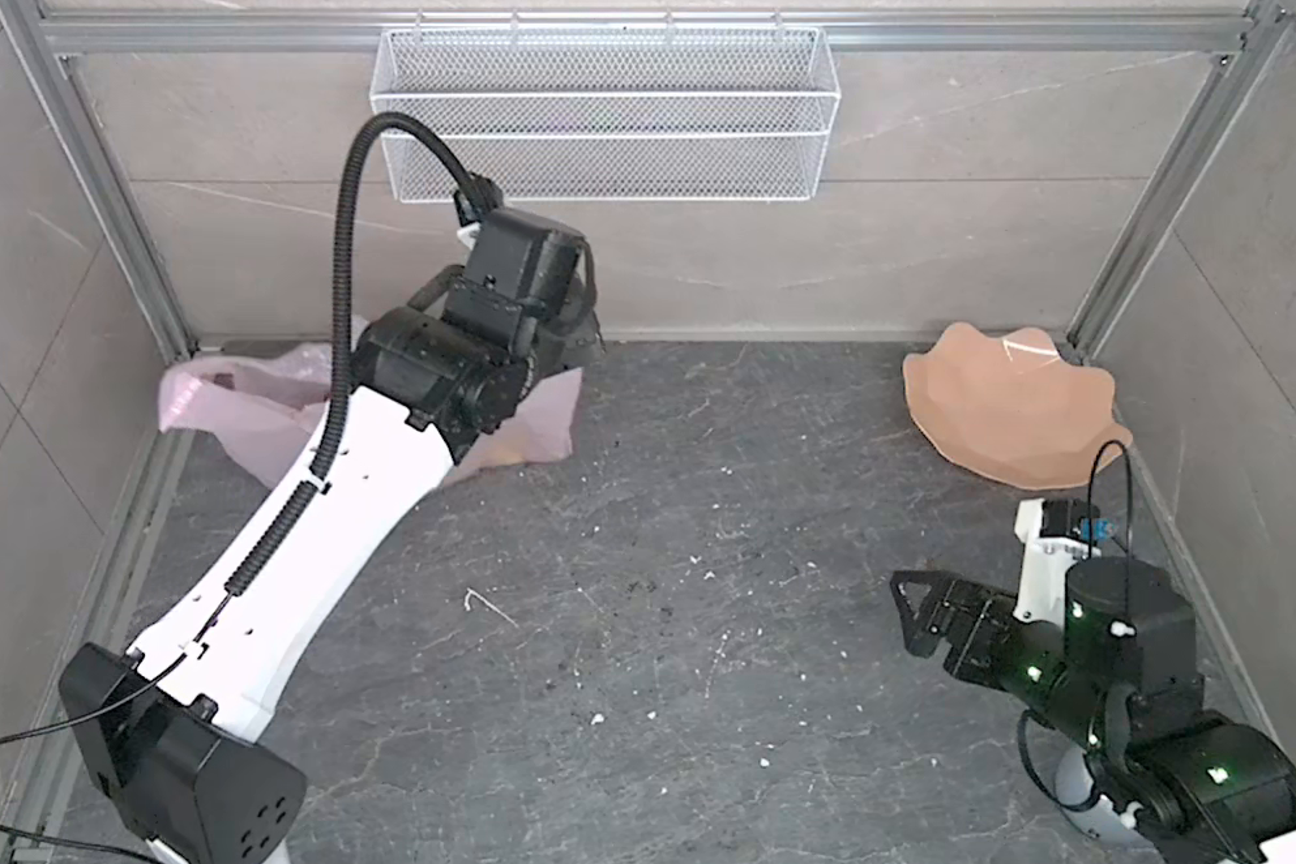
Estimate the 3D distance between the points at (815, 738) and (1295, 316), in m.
0.628
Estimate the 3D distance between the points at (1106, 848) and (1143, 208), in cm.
70.5
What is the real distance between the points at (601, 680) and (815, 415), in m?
0.431
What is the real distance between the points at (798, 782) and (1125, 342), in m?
0.744
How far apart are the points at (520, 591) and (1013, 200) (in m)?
0.721
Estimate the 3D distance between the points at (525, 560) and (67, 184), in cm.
64.5
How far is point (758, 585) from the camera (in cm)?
100.6
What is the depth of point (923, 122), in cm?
103.0
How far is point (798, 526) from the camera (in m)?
1.052
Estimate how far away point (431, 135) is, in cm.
59.9
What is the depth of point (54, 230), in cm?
99.4
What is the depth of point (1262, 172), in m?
0.961
